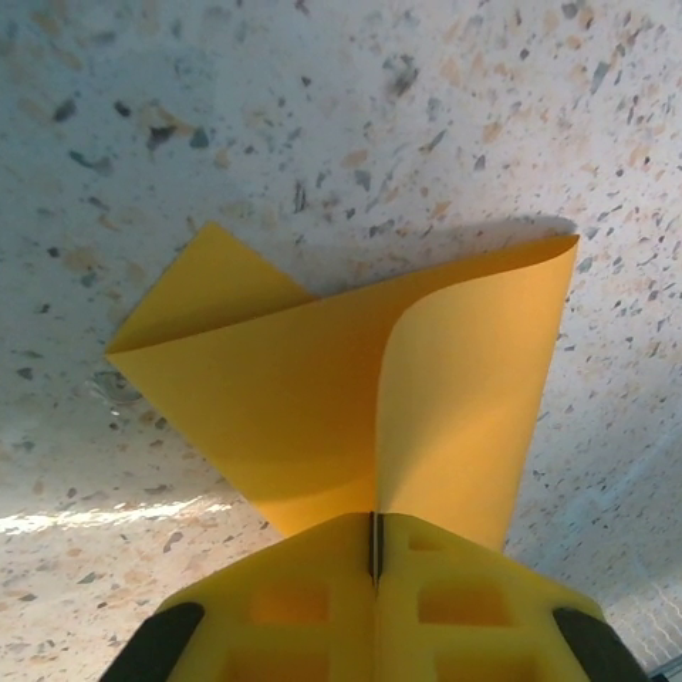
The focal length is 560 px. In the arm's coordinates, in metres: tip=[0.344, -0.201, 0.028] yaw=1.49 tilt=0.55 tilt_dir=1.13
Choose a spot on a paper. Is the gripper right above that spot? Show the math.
Paper: at (387, 397)
Where the gripper would land: (344, 491)
Error right in the image ≈ 0.008 m
Error up in the image ≈ 0.021 m
Image right, in the arm's axes = (cos(yaw), sin(yaw)) = (cos(1.49), sin(1.49)) = (0.081, 0.997)
Image up, in the arm's axes = (-sin(yaw), cos(yaw)) = (-0.997, 0.081)
Move = error right · image right + error up · image up = 0.008 · (0.081, 0.997) + 0.021 · (-0.997, 0.081) = (-0.020, 0.010) m
New position = tip + move = (0.344, -0.201) + (-0.020, 0.010) = (0.324, -0.191) m
Distance to move = √((-0.020)² + 0.010²) = 0.022 m
Lined up (within 0.02 m)? 0.022 ≥ 0.02, so no
